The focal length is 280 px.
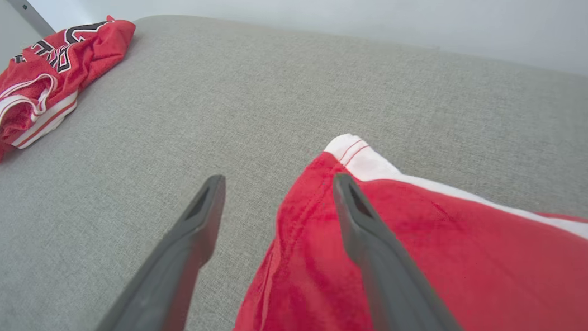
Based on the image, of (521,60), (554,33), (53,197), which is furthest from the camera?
(521,60)

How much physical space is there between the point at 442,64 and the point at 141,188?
30.9 cm

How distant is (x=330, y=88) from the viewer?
0.881 feet

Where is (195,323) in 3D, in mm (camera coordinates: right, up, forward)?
(-65, -105, 175)

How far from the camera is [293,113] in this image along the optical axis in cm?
25.6

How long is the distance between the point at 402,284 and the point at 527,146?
0.665 ft

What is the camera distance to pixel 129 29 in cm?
41.1

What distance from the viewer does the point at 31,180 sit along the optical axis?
29.3 centimetres

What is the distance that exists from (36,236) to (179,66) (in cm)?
24.2

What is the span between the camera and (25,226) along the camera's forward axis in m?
0.260

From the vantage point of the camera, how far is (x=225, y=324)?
0.171 meters

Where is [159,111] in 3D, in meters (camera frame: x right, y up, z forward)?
(-0.148, 0.060, 0.298)

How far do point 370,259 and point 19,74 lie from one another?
50.4 cm

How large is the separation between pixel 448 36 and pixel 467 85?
213 mm

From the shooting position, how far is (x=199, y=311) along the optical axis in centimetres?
17.8

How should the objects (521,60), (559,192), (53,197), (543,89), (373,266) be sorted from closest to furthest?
(373,266) → (559,192) → (543,89) → (53,197) → (521,60)

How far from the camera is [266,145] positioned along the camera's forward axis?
0.784ft

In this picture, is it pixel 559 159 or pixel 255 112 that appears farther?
pixel 255 112

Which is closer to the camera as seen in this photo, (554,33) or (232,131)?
(232,131)

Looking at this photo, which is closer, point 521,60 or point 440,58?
point 440,58

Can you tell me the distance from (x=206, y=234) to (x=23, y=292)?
0.901 feet

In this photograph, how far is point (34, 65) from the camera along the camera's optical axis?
360 mm

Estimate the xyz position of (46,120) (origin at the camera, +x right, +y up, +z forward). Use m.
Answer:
(-0.302, 0.055, 0.320)
